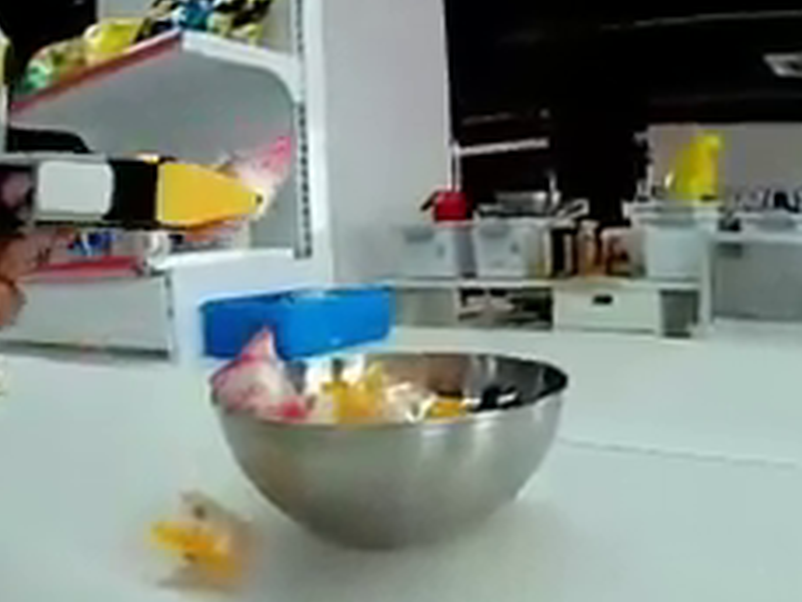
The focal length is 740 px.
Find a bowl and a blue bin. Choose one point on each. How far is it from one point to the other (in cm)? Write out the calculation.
Bowl: at (365, 484), depth ≈ 33.8 cm
Blue bin: at (309, 323), depth ≈ 109.8 cm
Offset in the image plane ≈ 15.7 cm
Depth offset = 109.8 - 33.8 = 76.0 cm
Total distance = √(offset in the image plane² + depth offset²) = √(15.7² + 76.0²) = 77.6 cm
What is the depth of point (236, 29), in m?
1.26
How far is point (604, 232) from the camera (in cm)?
270.3
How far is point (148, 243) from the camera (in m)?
1.21
